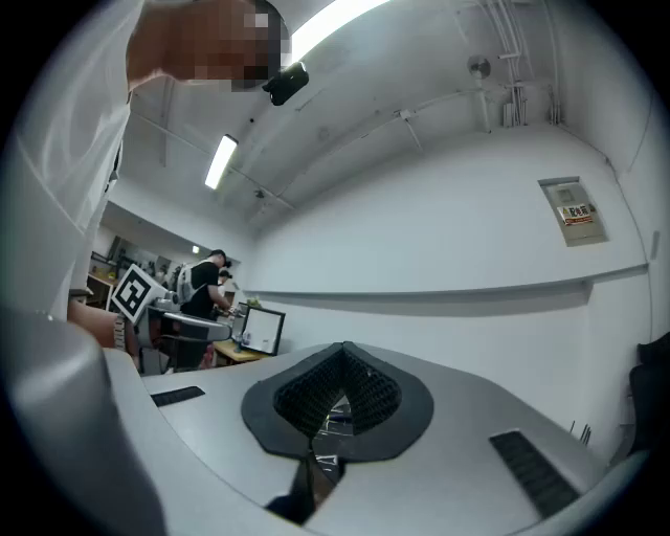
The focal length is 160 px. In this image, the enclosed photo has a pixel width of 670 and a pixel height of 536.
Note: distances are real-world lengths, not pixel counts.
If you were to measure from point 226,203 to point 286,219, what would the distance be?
174.3 centimetres

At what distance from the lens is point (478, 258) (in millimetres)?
813

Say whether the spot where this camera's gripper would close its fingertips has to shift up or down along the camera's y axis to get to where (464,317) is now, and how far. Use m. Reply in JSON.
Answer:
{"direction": "down", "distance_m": 0.288}

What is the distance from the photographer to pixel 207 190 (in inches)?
112.32

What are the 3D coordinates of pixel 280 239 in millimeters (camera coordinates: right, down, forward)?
(-1142, -512, 2847)

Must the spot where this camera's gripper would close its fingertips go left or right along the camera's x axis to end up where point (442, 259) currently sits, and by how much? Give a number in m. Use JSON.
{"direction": "right", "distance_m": 0.703}

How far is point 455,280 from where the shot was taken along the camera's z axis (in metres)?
0.87

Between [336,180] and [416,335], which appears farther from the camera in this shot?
[336,180]

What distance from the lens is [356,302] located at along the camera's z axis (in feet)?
4.86

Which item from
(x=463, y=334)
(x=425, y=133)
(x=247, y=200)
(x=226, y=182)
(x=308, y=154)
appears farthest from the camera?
(x=247, y=200)

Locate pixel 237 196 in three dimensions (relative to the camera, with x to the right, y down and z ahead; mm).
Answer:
(-2270, -1538, 2941)

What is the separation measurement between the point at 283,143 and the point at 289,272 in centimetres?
188.2

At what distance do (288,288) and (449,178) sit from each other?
2.18m

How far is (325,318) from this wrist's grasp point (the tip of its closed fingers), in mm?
1645

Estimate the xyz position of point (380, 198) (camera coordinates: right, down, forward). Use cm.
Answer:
(42.1, -71.6, 156.2)

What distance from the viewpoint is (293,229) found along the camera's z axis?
260.5 cm

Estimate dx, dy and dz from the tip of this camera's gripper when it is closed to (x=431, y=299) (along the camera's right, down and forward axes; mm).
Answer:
(675, 194, 945)

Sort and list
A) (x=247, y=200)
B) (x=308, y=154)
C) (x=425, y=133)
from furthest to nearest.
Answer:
(x=247, y=200) > (x=308, y=154) > (x=425, y=133)

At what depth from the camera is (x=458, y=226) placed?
963mm

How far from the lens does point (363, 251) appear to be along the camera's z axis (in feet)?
4.76

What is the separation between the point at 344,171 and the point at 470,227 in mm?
1779

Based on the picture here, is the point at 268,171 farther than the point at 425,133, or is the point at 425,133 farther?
the point at 268,171

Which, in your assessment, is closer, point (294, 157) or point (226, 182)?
point (294, 157)

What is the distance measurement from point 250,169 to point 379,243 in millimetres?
2594

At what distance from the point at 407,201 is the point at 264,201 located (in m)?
2.83

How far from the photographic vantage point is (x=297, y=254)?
219.4 centimetres

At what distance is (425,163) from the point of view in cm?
133.6
